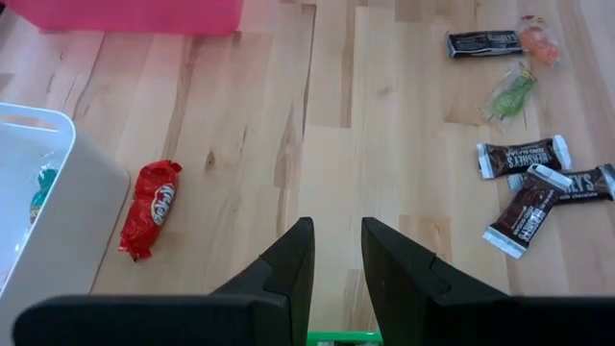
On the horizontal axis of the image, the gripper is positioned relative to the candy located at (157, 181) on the right.
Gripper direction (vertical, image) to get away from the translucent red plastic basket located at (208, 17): down.
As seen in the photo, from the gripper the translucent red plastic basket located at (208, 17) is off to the left.
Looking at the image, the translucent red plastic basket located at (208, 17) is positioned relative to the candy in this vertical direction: up.
